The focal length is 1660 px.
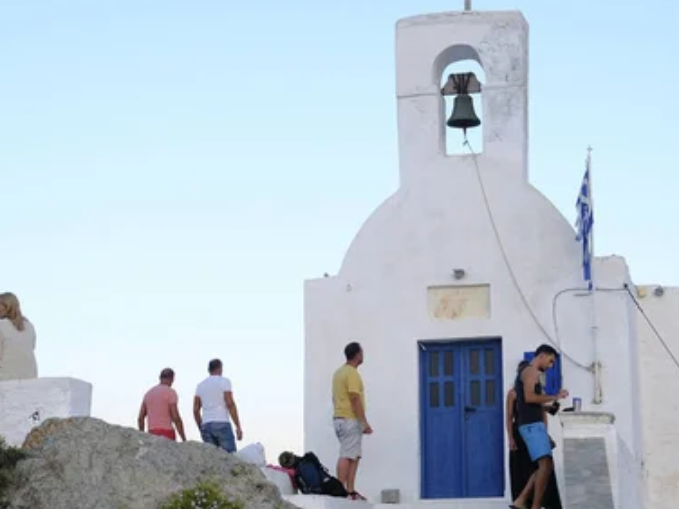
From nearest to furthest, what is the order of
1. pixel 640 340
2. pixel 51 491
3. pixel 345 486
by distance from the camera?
pixel 51 491 < pixel 345 486 < pixel 640 340

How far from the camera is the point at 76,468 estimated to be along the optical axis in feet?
52.5

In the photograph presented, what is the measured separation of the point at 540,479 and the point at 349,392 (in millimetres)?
2872

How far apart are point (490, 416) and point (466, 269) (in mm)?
1966

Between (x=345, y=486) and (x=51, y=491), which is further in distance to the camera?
(x=345, y=486)

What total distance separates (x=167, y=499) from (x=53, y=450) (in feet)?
4.44

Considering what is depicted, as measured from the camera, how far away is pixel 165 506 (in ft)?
50.7

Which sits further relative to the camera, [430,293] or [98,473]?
[430,293]

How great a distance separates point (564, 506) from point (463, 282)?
244 inches

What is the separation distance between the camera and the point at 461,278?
70.7 ft

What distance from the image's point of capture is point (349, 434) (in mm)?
18958

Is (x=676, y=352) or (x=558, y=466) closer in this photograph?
(x=558, y=466)

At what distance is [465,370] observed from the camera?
21333 millimetres

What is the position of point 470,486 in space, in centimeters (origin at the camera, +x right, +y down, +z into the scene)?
(164, 291, 2082)

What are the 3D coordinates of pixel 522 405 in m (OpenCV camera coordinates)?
(1.91, 1.57, 17.33)

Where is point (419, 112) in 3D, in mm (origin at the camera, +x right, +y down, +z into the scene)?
(1069, -1887, 22117)

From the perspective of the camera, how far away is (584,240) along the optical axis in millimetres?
20915

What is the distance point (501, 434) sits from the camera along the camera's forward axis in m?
20.8

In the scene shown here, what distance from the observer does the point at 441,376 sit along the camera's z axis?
21368mm

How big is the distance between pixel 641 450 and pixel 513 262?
9.96 feet

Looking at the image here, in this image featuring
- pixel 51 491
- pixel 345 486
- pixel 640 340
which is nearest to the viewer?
pixel 51 491

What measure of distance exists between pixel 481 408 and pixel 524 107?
4013mm

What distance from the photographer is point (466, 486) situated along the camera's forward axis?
68.4 feet
